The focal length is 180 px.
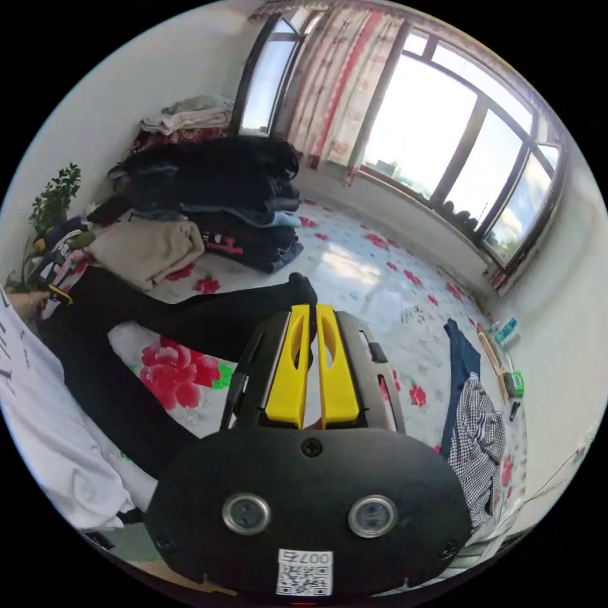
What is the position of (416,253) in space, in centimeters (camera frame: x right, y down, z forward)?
(89.7, -45.7, 122.9)

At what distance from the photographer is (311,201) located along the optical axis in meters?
1.220

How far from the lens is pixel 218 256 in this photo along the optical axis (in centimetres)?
58.9

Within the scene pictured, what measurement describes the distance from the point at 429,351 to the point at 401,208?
115.3cm

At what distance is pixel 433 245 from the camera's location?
123.5 centimetres

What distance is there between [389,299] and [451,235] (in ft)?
3.657

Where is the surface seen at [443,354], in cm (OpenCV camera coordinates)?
(58.8, 19.0, 61.0)

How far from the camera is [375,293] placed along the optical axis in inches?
28.05

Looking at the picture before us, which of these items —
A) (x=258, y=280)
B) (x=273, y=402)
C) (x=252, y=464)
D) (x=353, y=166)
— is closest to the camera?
(x=252, y=464)

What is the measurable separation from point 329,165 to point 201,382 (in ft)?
5.054

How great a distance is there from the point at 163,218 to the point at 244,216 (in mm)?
466

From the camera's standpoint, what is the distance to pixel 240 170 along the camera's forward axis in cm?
34.3

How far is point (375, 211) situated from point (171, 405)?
163.3 cm

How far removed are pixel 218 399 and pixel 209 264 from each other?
1.454 ft

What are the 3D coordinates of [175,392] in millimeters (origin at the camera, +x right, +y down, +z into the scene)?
(-276, 175, 293)

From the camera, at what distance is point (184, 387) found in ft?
1.008

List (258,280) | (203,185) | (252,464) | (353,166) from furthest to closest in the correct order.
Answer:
1. (353,166)
2. (258,280)
3. (203,185)
4. (252,464)

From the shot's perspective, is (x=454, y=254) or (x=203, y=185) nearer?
(x=203, y=185)

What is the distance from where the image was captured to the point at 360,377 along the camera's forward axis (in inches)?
2.76

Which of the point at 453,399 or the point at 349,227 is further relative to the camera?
the point at 349,227

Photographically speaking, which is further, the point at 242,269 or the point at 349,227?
the point at 349,227

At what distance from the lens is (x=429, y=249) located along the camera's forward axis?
4.172ft

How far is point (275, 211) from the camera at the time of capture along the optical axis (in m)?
0.429
